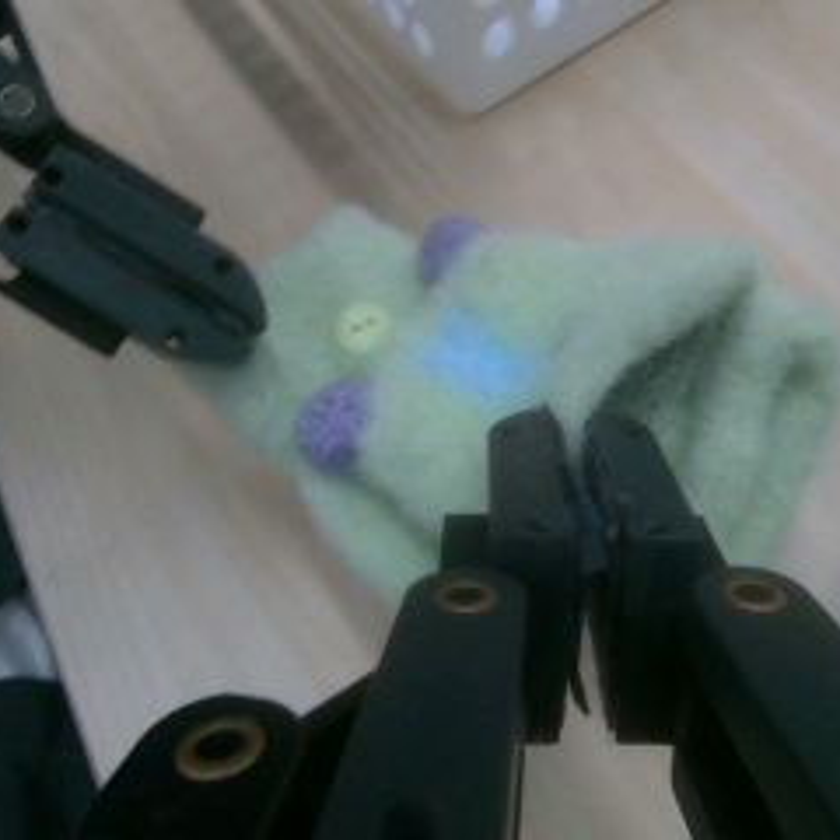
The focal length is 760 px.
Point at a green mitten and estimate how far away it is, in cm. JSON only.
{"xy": [446, 330], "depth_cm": 11.8}
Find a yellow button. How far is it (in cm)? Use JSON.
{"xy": [362, 327], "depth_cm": 13.3}
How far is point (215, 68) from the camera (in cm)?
23.8
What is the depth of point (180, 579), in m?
0.172
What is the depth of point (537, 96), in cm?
21.1
